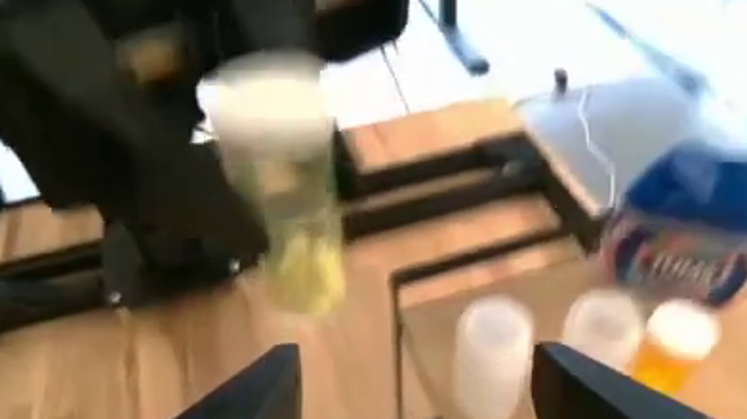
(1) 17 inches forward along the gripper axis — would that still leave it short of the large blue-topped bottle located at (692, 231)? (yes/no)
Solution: no
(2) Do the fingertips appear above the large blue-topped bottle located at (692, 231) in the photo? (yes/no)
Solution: no
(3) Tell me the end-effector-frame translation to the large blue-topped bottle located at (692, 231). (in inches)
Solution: 5.5 to the right, 1.3 down, 7.0 forward
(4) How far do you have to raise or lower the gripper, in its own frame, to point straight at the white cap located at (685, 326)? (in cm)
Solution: 6.1 down
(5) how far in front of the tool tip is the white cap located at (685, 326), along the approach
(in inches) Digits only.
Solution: 5.4
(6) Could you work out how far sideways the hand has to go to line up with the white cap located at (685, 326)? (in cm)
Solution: 12.3 to the right
